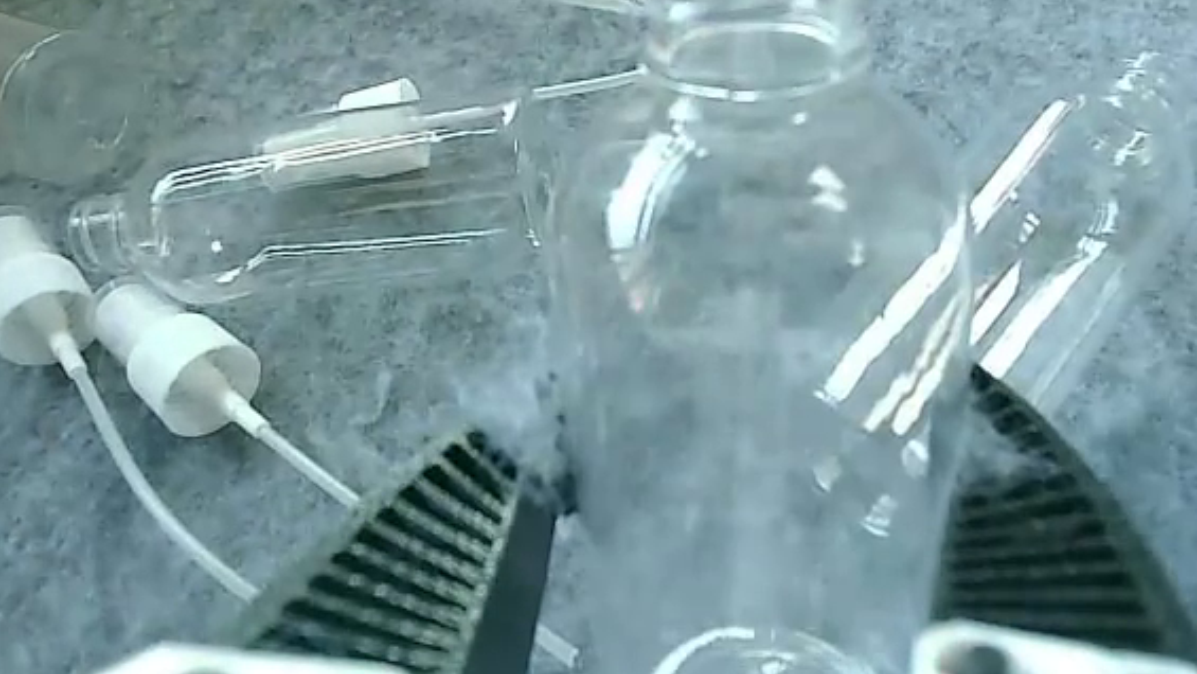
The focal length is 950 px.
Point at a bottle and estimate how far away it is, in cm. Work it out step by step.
Location: (1077, 204)
Edge pixels: (977, 151), (1151, 269)
Apparent span = √((1151 - 977)² + (269 - 151)²) = 210 px
Real span ≈ 4.4 cm
Depth = focal length × real span / apparent span = 950 × 4.4 / 210 = 19.9 cm
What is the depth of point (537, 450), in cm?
11.4
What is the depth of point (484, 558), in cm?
9.8
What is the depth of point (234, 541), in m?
0.197
